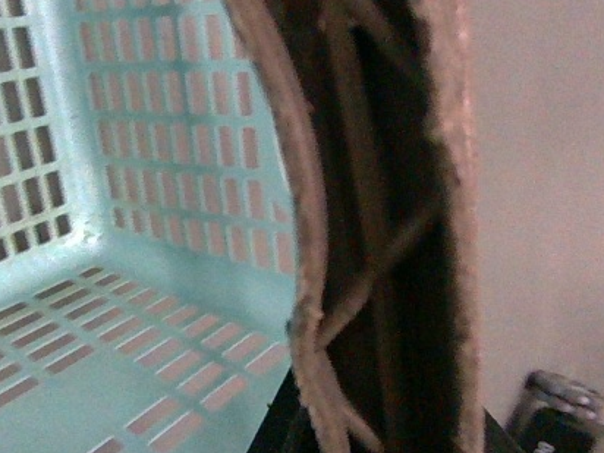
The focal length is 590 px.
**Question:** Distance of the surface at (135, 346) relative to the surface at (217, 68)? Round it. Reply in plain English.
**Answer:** Approximately 15 centimeters.

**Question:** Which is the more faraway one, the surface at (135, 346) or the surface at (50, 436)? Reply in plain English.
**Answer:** The farther one is the surface at (135, 346).

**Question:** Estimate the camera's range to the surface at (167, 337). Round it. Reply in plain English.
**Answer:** I'd estimate 31 centimeters.

